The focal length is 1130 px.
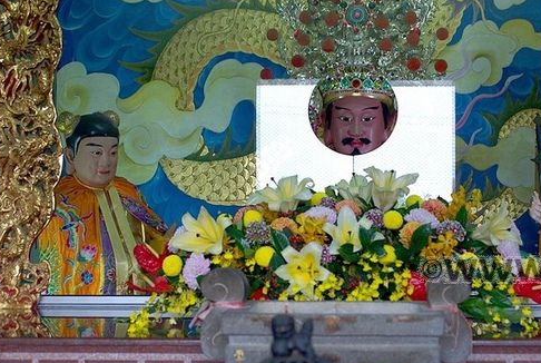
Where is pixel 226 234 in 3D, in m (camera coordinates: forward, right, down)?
(3.23, -0.13, 0.15)

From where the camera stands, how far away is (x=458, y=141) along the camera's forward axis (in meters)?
5.12

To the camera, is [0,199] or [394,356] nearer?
[394,356]

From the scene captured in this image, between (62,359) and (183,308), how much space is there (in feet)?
1.26

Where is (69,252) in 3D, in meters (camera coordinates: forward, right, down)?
(5.15, -0.91, 0.32)

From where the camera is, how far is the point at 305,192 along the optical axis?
11.3ft

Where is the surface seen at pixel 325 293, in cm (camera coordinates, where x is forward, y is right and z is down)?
(309, 15, 31)

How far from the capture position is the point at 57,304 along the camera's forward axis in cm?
506

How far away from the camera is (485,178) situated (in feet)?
16.7

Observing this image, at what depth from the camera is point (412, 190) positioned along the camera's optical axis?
17.0 feet

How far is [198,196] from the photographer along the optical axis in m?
5.21

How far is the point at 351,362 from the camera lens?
8.29 ft

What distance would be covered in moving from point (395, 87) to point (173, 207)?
3.81 ft

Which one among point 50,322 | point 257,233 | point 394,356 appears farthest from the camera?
point 50,322

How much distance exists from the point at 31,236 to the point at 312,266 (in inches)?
92.5

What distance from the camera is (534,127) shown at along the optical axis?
200 inches

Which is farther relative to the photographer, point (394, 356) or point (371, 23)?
point (371, 23)

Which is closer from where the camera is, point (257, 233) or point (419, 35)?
point (257, 233)

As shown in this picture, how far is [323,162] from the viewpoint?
205 inches

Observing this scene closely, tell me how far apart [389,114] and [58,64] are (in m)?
1.51

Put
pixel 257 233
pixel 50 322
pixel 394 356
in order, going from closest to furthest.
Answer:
pixel 394 356 → pixel 257 233 → pixel 50 322

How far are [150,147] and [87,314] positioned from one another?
82 centimetres

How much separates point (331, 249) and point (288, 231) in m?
0.16
